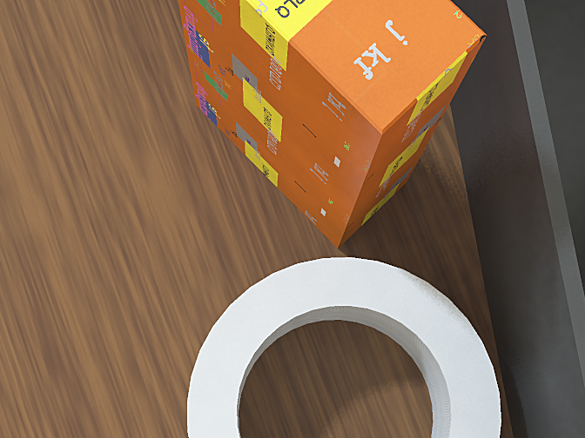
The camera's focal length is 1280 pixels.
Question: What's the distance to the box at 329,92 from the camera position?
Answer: 34.0 cm

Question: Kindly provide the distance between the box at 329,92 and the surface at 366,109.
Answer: 1.4 cm

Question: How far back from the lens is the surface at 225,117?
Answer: 48.7 cm

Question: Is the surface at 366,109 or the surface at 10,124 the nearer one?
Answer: the surface at 366,109

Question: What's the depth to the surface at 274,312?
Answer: 45.7 cm

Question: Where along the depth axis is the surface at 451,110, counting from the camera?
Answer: 52.2 cm

